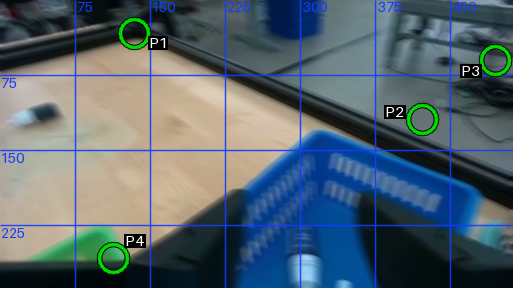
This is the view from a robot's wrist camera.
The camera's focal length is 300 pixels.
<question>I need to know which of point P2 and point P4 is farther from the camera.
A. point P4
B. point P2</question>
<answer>B</answer>
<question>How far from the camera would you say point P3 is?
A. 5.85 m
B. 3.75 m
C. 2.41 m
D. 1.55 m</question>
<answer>C</answer>
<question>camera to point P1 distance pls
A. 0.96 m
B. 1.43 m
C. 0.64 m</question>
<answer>C</answer>
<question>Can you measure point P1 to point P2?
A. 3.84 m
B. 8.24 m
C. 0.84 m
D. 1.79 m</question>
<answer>D</answer>
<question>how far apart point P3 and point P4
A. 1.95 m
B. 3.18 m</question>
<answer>B</answer>
